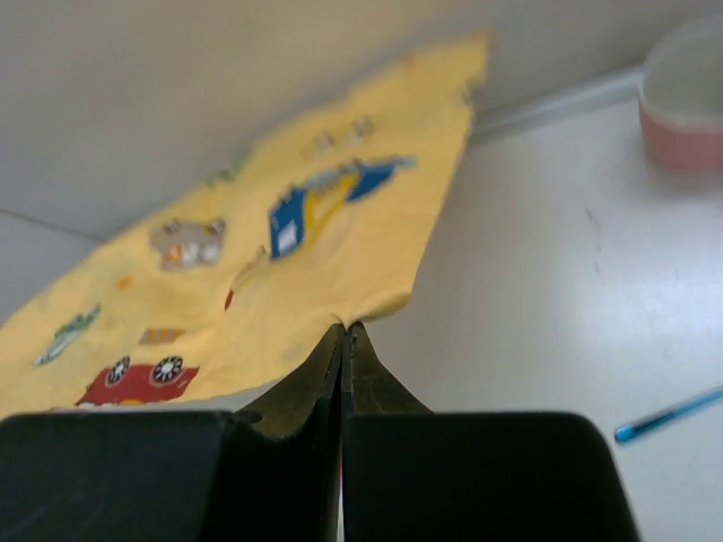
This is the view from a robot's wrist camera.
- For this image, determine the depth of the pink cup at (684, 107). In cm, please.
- approx. 36.9cm
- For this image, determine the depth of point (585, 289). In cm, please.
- approx. 40.1cm
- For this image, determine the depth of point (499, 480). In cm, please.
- approx. 3.0cm
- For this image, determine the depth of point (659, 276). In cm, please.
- approx. 37.4cm
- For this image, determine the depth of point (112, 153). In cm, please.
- approx. 58.7cm
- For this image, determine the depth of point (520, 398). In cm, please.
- approx. 40.6cm
